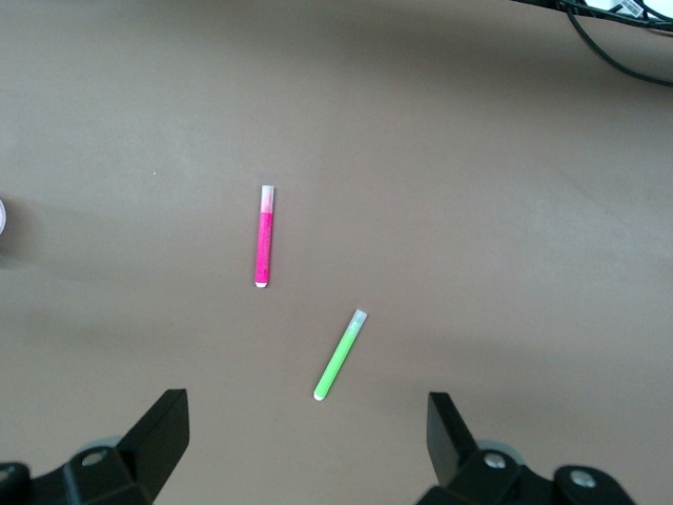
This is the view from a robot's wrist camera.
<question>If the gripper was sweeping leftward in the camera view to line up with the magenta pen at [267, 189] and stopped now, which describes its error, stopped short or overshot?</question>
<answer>stopped short</answer>
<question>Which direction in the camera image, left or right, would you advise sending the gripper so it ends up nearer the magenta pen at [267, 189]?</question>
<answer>left</answer>
